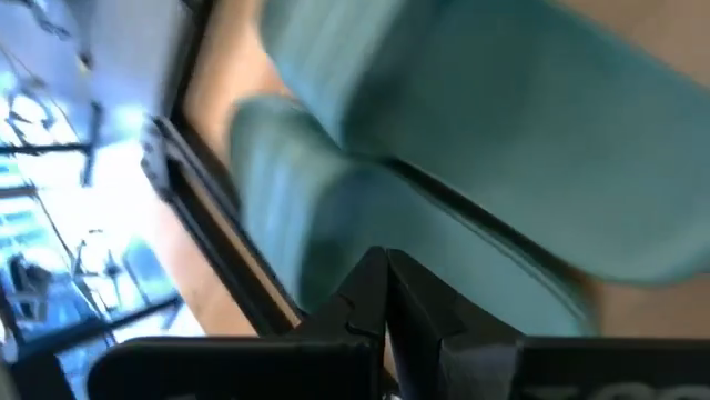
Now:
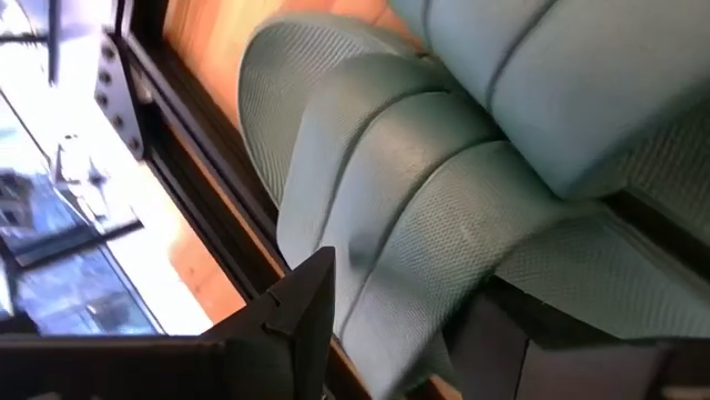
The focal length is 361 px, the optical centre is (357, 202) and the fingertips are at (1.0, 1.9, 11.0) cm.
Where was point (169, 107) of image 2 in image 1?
[187, 160]
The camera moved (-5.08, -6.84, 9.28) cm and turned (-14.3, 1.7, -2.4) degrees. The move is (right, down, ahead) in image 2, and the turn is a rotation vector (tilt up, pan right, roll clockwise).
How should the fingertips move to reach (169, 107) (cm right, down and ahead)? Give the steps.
Match in image 1: (187, 160)
Lens distortion: small
Without the rotation = (187, 160) rotated by (14.3, -1.7, 2.4) degrees = (166, 54)
Disparity in y = 54 − 107 = -53 px
Pixels from centre = 54 − 202 = -148 px
Depth = (focal length × move down − pixels from centre × move ahead) ÷ disparity = (361 × (-6.84) − (-148) × 9.28) ÷ (-53) = (-2469.24 − (-1373.44)) ÷ (-53) = -1095.8 ÷ (-53) = 20.7 cm
Right of the camera ≈ -10.9 cm
Down from the camera ≈ -5.6 cm
Offset = (right, down, depth) − fingertips = (-10.9, -5.6, 20.7) − (1.0, 1.9, 11.0) = (-11.9, -7.5, 9.7) cm
If I closed now, would that point be between the fingertips? no
